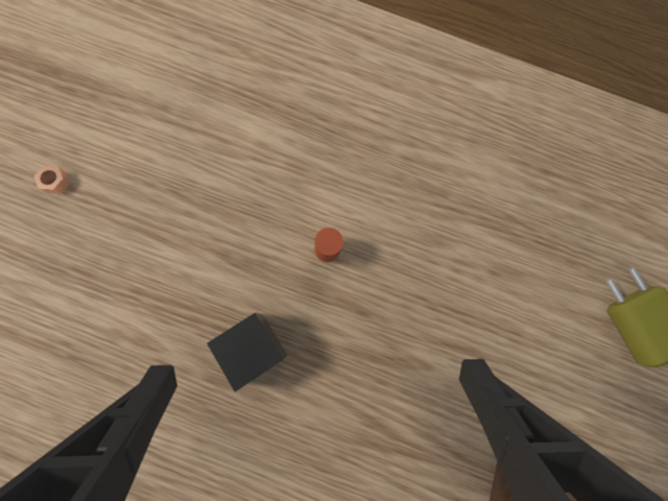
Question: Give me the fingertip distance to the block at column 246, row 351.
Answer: Estimated at 9.2 cm.

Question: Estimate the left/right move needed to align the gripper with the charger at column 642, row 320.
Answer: 20.4 cm to the right to line up with the charger at column 642, row 320.

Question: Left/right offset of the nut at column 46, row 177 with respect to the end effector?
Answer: Something like 18.3 cm to the left.

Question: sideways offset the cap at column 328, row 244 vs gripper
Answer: 0.5 cm to the right to line up with the cap at column 328, row 244.

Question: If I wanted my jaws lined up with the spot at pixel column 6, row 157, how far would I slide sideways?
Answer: Probably 21.3 cm to the left.

